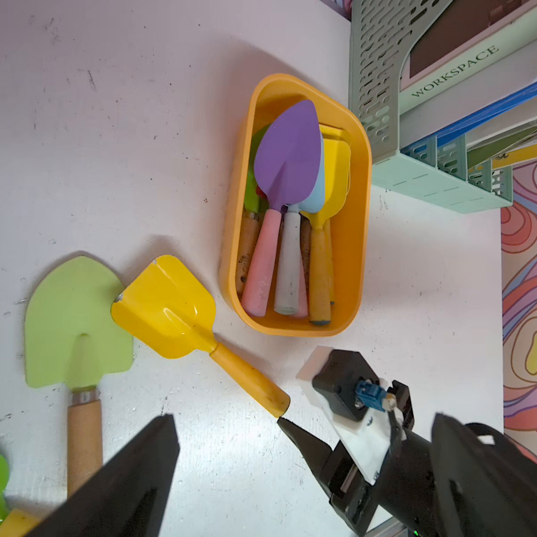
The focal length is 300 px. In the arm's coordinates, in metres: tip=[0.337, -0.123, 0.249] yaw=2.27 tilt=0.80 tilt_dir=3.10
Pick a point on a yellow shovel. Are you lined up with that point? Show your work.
Yellow shovel: at (164, 308)
Where the gripper would land if it went straight down: (162, 341)
Error right in the image ≈ 0.000 m
Error up in the image ≈ 0.028 m
Image right, in the arm's axes = (cos(yaw), sin(yaw)) = (cos(2.27), sin(2.27)) = (-0.644, 0.765)
Image up, in the arm's axes = (-sin(yaw), cos(yaw)) = (-0.765, -0.644)
Move = error right × image right + error up × image up = 0.000 × (-0.644, 0.765) + 0.028 × (-0.765, -0.644) = (-0.021, -0.018) m
Target = tip + move = (0.337, -0.123) + (-0.021, -0.018) = (0.316, -0.141) m
Length of the move = √((-0.021)² + (-0.018)²) = 0.028 m
Lined up (within 0.02 m)? 0.028 ≥ 0.02, so no
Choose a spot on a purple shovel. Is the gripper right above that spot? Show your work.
Purple shovel: at (287, 163)
Where the gripper would land if it went straight down: (162, 341)
Error right in the image ≈ 0.109 m
Error up in the image ≈ 0.171 m
Image right, in the arm's axes = (cos(yaw), sin(yaw)) = (cos(2.27), sin(2.27)) = (-0.644, 0.765)
Image up, in the arm's axes = (-sin(yaw), cos(yaw)) = (-0.765, -0.644)
Move = error right × image right + error up × image up = 0.109 × (-0.644, 0.765) + 0.171 × (-0.765, -0.644) = (-0.201, -0.027) m
Target = tip + move = (0.337, -0.123) + (-0.201, -0.027) = (0.136, -0.150) m
Length of the move = √((-0.201)² + (-0.027)²) = 0.203 m
Lined up (within 0.02 m)? 0.203 ≥ 0.02, so no
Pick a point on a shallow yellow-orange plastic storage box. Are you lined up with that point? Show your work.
Shallow yellow-orange plastic storage box: at (280, 90)
Where the gripper would land if it went straight down: (162, 341)
Error right in the image ≈ 0.096 m
Error up in the image ≈ 0.239 m
Image right, in the arm's axes = (cos(yaw), sin(yaw)) = (cos(2.27), sin(2.27)) = (-0.644, 0.765)
Image up, in the arm's axes = (-sin(yaw), cos(yaw)) = (-0.765, -0.644)
Move = error right × image right + error up × image up = 0.096 × (-0.644, 0.765) + 0.239 × (-0.765, -0.644) = (-0.245, -0.080) m
Target = tip + move = (0.337, -0.123) + (-0.245, -0.080) = (0.092, -0.203) m
Length of the move = √((-0.245)² + (-0.080)²) = 0.258 m
Lined up (within 0.02 m)? 0.258 ≥ 0.02, so no
